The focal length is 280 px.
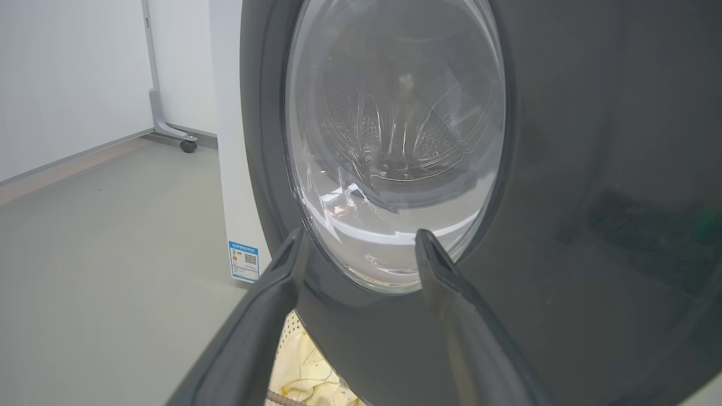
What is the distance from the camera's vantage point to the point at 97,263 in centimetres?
61.7

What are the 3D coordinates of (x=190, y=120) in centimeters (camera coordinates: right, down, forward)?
(-70.7, -31.6, 114.3)

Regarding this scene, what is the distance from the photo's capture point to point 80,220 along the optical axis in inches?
28.36

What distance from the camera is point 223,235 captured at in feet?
2.531

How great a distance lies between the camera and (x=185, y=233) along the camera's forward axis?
755mm

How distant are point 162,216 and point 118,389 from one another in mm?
481

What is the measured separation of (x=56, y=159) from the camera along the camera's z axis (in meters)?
0.807

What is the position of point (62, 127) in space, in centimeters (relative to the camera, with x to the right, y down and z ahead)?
(-90.8, -20.9, 79.8)

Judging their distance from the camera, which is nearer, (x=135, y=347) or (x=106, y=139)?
(x=135, y=347)

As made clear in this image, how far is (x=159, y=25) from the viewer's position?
97.1 centimetres

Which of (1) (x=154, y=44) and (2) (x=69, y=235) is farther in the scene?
(1) (x=154, y=44)

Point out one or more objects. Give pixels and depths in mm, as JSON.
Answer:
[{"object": "wheeled stand", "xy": [170, 130], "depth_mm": 1168}, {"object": "blue sticker", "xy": [244, 261], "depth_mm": 587}]

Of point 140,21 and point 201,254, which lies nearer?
point 201,254

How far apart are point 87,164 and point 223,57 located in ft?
3.144

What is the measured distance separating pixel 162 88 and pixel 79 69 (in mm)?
301

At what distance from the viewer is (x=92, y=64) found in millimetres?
832

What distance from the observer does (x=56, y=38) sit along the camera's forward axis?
2.328 ft

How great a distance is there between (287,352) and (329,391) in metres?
0.127
